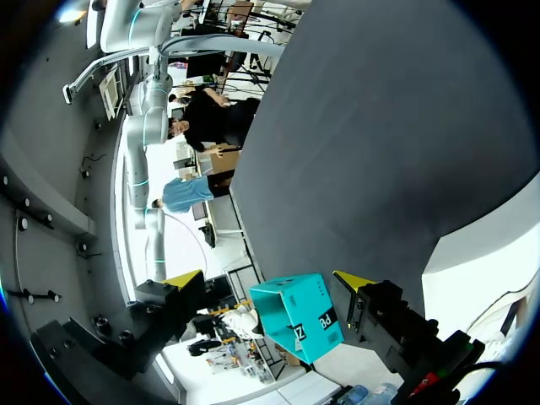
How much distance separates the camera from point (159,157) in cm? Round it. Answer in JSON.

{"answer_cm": 344}

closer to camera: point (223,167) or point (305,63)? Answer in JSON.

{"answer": "point (305,63)"}

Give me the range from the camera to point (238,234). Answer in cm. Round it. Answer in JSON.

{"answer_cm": 349}

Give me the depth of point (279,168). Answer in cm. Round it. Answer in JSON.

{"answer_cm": 63}

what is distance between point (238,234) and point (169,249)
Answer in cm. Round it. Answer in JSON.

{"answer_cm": 140}

